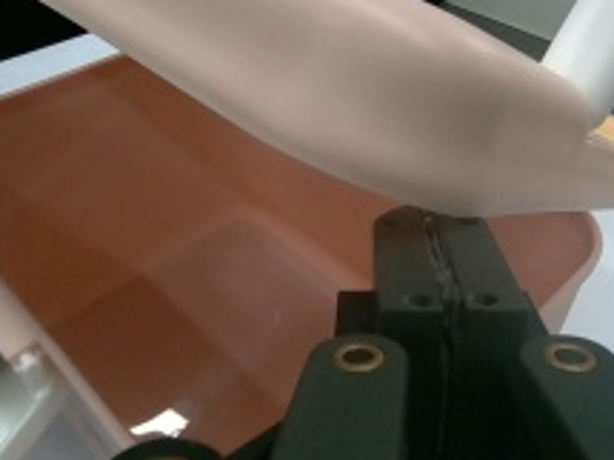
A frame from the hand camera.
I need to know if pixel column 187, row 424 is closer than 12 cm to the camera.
no
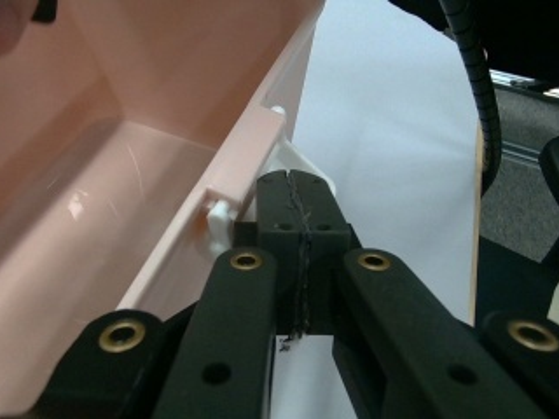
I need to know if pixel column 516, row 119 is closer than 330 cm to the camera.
yes
